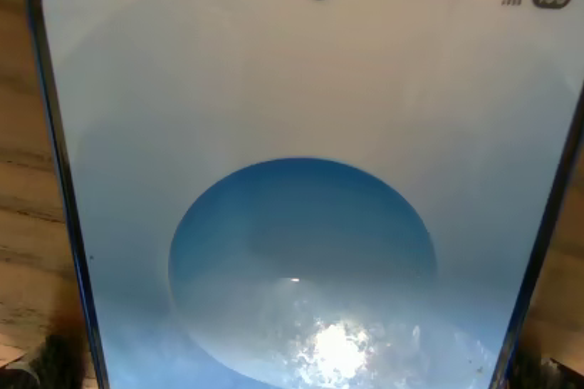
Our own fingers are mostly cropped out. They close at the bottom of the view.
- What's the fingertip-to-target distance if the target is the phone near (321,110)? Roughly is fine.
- 6 centimetres.
